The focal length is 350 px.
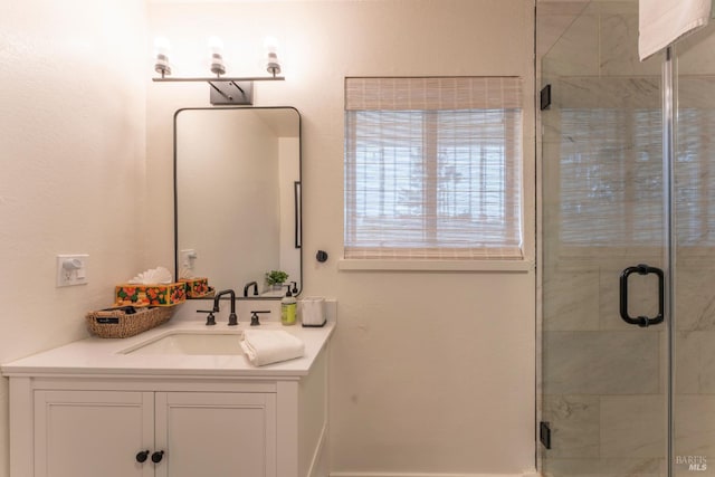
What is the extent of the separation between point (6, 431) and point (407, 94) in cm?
196

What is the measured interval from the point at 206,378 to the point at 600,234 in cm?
162

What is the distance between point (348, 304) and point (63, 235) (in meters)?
1.17

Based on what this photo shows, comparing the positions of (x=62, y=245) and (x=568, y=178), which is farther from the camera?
(x=568, y=178)

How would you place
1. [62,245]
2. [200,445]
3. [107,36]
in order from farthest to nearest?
[107,36]
[62,245]
[200,445]

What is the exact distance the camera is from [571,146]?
1.59 meters

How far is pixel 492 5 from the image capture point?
171 cm

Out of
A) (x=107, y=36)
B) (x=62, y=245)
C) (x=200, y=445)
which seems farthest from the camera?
(x=107, y=36)

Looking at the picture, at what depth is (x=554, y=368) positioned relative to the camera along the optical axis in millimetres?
1657

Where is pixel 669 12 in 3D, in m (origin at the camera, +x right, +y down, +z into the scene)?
(0.92, -0.67, 1.04)

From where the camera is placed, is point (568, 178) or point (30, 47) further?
point (568, 178)

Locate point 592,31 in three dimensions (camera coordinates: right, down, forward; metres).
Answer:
(1.01, -0.89, 1.51)

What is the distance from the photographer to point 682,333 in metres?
1.34

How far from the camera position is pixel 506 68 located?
1.71 meters

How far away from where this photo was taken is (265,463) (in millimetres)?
1047

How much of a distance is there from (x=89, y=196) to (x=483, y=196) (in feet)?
5.63

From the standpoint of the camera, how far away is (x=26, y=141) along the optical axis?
1.15 metres

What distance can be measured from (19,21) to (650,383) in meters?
2.60

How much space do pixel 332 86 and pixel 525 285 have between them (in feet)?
4.44

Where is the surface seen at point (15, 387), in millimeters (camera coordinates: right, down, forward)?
(-1056, 458, 1083)

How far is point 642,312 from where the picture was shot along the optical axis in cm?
136

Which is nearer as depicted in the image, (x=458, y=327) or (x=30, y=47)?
(x=30, y=47)

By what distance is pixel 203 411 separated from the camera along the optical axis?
107 centimetres
